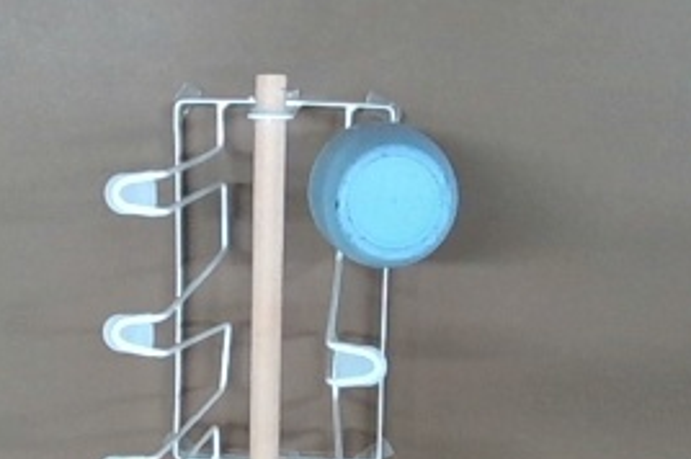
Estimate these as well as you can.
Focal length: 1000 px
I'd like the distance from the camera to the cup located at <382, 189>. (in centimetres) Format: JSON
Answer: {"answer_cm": 44.9}
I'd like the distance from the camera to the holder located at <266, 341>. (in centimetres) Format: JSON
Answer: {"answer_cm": 45.5}
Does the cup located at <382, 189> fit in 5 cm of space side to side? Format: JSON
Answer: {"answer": false}
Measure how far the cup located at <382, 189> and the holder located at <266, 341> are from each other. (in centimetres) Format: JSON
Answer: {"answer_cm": 8.6}
